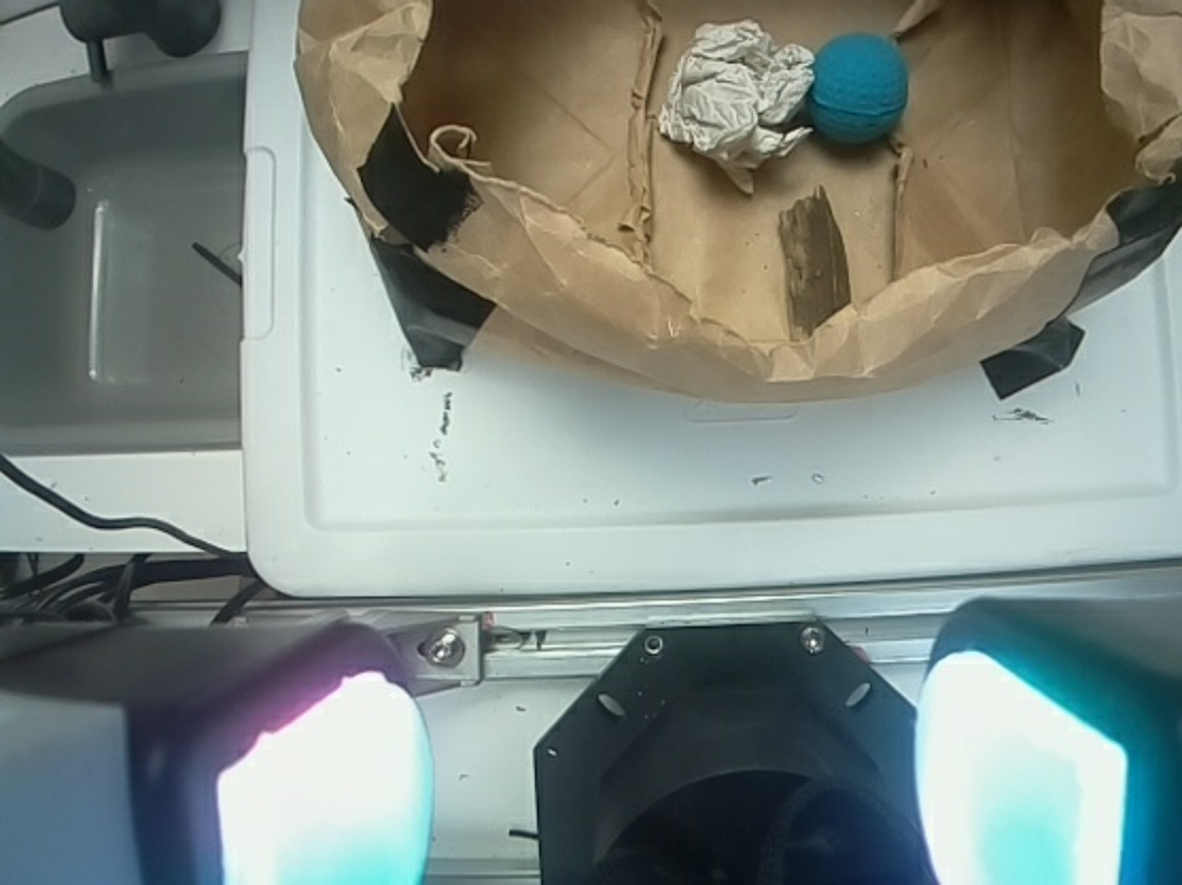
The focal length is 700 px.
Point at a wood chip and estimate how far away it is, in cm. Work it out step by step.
Location: (813, 257)
Edges: (786, 265), (845, 258)
Span in the image = sqrt((845 - 786)^2 + (265 - 258)^2) = 59 px
Actual span ≈ 2.3 cm
Distance from the camera = focal length * actual span / span in the image = 700 * 2.3 / 59 = 27.3 cm
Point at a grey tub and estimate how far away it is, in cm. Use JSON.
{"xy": [105, 262], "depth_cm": 34.5}
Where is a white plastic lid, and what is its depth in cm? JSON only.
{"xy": [741, 474], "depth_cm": 28.0}
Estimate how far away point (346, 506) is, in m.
0.282
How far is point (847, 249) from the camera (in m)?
0.284
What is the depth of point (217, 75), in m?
0.311
